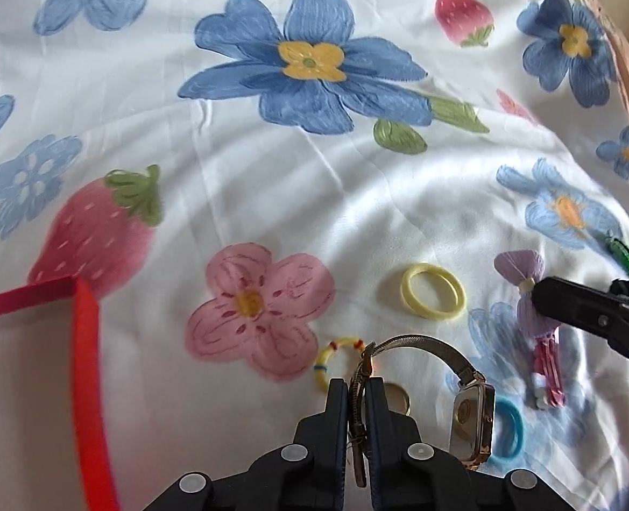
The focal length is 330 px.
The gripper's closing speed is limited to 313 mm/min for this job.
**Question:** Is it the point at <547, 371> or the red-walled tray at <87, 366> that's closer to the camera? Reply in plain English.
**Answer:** Looks like the red-walled tray.

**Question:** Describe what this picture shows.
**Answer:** A black gripper holds a watch by its band above a white cloth printed with flowers and fruit, with colorful bands, a purple bow-like item and a red-edged tray nearby.

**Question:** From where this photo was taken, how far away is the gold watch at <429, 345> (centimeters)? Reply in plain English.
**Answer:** I'd estimate 12.8 cm.

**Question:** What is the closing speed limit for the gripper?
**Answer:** 313 mm/min

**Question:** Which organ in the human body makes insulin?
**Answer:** The pancreas

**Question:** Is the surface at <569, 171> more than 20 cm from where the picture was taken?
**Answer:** yes

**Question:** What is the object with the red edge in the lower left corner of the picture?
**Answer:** It looks like a tray or open box with red walls.

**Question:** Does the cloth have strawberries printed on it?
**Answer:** Yes, it does.

